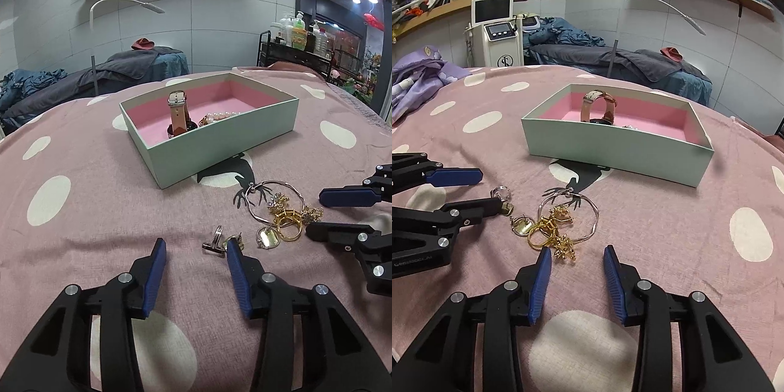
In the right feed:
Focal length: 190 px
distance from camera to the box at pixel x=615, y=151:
6.9 inches.
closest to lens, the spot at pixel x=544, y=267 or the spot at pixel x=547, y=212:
The spot at pixel x=544, y=267.
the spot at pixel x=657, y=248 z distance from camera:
5.1 inches.
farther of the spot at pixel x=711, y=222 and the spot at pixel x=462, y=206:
The spot at pixel x=711, y=222.
